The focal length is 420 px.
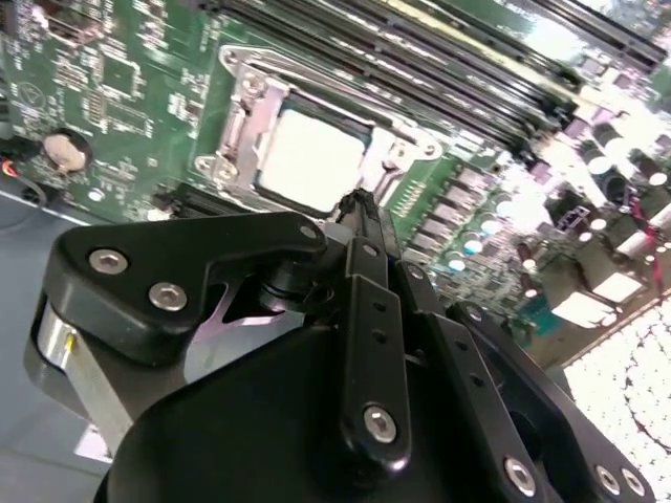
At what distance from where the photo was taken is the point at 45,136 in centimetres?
20.7

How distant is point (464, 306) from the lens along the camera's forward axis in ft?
0.406

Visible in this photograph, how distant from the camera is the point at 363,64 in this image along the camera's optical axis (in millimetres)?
166

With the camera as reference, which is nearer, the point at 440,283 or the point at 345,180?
the point at 345,180

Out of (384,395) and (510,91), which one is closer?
(384,395)

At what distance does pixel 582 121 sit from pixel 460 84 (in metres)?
0.048

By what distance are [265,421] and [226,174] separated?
0.518 ft

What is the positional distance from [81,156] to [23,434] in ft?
0.417

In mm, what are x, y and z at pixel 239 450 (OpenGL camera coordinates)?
(-14, -29, -59)

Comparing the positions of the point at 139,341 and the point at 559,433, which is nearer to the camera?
the point at 139,341

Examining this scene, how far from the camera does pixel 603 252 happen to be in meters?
0.198

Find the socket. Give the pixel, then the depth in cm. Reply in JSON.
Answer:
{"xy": [246, 126], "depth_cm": 18.5}

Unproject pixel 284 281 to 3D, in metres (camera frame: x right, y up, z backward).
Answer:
(-0.013, -0.009, -0.110)

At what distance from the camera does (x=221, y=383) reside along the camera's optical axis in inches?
2.66

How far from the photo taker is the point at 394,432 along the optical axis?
0.211 feet

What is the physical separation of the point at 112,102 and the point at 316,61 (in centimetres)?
9.9

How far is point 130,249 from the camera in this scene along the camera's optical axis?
79mm

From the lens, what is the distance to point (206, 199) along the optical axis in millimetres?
218
